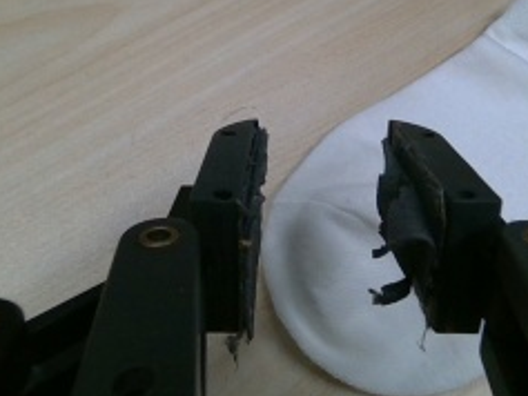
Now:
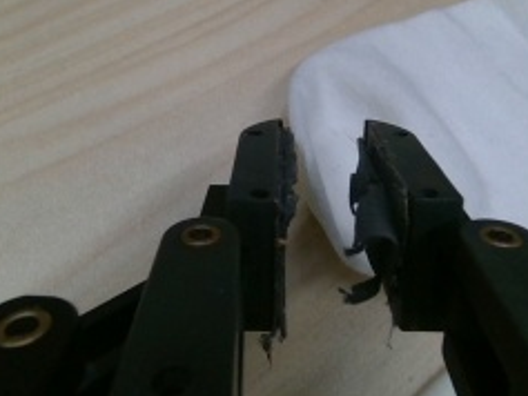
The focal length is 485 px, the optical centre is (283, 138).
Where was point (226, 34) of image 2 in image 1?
out of view
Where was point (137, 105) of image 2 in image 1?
out of view
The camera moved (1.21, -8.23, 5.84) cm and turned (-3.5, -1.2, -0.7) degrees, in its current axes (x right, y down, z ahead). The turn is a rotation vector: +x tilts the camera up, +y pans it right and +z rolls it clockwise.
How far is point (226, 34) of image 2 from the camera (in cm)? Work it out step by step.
Same point in image 1: out of view, so can't triangulate
Estimated depth: about 14.9 cm
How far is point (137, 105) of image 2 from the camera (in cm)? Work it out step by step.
Same point in image 1: out of view, so can't triangulate
Estimated depth: about 13.3 cm
